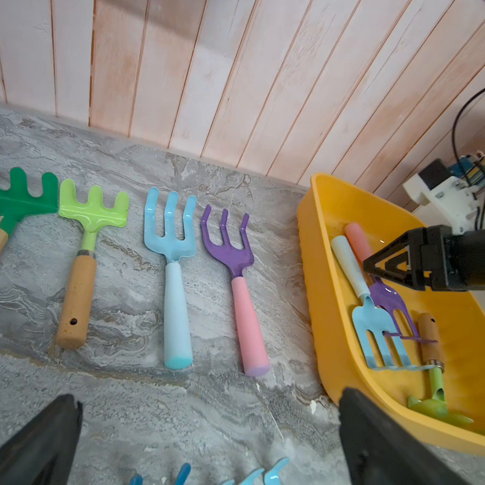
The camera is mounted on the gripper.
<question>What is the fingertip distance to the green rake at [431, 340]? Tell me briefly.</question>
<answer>About 396mm from the green rake at [431, 340].</answer>
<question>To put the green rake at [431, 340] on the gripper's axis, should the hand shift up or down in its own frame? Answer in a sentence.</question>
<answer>It's down in the gripper's frame.</answer>
